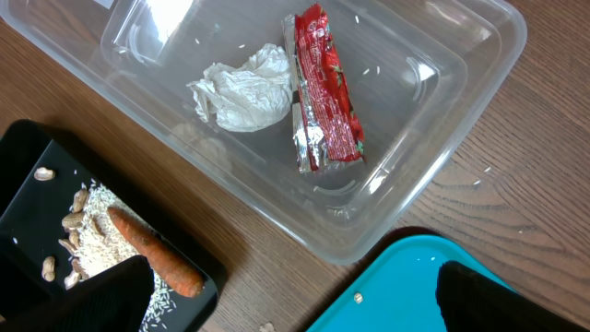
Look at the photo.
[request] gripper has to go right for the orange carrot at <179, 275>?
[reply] Nope.
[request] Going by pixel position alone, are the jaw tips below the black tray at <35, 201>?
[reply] Yep.
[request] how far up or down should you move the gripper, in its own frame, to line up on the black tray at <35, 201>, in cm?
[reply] down by 11.0
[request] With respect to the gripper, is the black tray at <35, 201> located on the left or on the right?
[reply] left
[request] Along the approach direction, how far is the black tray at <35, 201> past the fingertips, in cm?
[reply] 21.1
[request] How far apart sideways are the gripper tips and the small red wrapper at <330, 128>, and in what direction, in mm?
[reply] right by 28
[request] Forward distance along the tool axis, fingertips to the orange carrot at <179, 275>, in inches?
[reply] 5.6
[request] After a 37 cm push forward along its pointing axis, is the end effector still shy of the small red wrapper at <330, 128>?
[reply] Nope.
